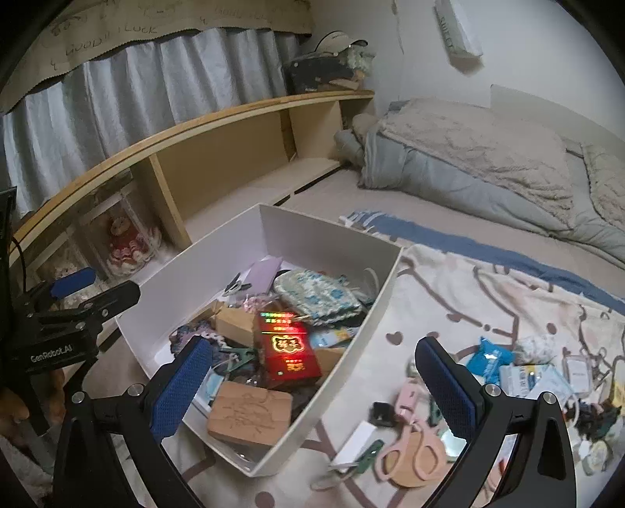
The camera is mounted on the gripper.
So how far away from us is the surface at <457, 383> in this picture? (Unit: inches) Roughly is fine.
3 inches.

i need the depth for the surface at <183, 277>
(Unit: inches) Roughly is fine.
12 inches.

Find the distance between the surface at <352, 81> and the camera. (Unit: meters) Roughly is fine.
0.67 meters.

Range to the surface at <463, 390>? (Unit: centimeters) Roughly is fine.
6 centimeters.

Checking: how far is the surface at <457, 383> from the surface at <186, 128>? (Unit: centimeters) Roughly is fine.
51 centimeters.

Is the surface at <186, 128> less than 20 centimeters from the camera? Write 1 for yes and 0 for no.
0

